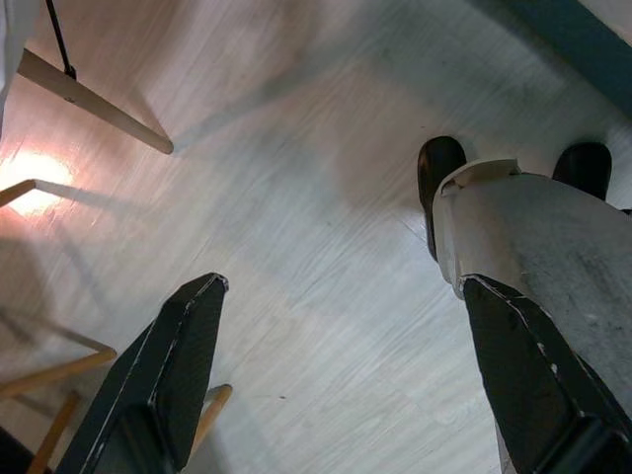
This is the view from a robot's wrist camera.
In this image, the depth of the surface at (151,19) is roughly 60 centimeters.
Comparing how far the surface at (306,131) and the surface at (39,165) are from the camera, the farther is the surface at (39,165).
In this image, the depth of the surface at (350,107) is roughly 59 centimeters.
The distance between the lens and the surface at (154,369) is 7 centimeters.
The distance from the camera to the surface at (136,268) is 73 centimeters.
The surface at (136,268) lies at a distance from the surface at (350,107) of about 47 centimeters.
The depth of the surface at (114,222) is 71 centimeters.
